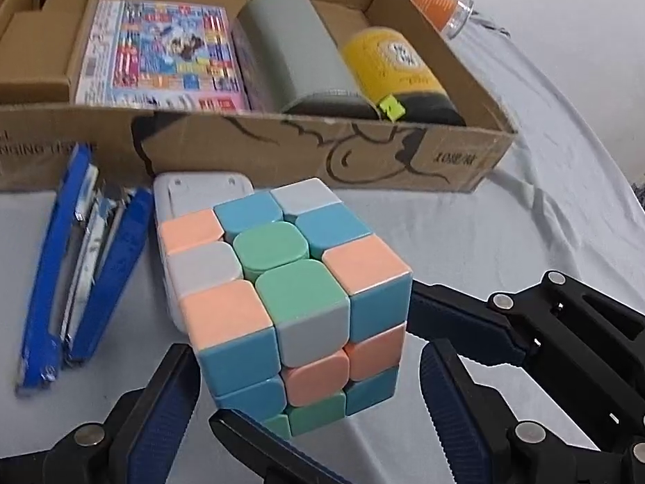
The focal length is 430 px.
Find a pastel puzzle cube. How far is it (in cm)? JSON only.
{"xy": [290, 302], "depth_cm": 10.4}
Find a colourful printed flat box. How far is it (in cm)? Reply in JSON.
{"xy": [164, 59], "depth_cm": 29.6}
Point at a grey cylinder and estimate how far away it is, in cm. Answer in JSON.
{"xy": [297, 53], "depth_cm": 28.8}
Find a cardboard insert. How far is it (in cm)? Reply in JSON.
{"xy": [46, 31], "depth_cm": 26.1}
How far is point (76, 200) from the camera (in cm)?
19.2
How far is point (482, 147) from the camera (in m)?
0.33
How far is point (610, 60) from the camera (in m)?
1.05
